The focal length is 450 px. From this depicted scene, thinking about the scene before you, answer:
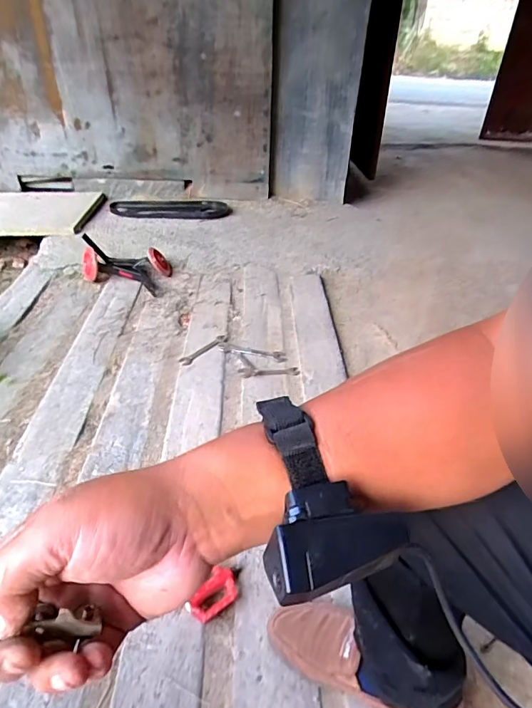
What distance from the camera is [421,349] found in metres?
0.284

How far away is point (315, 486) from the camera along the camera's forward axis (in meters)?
0.243

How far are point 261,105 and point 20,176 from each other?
112.6 cm

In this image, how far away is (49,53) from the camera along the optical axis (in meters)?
1.717

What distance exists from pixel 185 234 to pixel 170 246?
108 mm

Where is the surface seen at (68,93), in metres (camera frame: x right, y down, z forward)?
(-0.793, -1.048, 1.810)

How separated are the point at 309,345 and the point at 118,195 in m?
1.390

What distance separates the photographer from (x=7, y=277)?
5.440ft

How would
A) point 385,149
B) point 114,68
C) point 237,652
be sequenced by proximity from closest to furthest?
point 237,652
point 114,68
point 385,149

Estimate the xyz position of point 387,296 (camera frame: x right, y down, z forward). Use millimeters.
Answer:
(397, -188, 1471)

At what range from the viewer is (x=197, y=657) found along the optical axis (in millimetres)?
620

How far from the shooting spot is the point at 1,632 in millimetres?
203

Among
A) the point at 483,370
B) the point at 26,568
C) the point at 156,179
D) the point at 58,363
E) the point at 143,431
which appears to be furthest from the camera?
the point at 156,179

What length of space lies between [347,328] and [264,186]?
1.012 m

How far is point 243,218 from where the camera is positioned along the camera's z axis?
196.6 cm

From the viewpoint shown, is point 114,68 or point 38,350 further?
point 114,68

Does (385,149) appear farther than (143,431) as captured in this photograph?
Yes

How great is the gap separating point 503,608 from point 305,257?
1.421 metres

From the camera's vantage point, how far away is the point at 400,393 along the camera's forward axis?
10.27 inches

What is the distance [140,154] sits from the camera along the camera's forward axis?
6.620ft

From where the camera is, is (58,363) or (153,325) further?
(153,325)

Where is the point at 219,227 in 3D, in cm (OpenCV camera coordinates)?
(-19.1, -51.7, 183.9)

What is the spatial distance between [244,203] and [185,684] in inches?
73.59
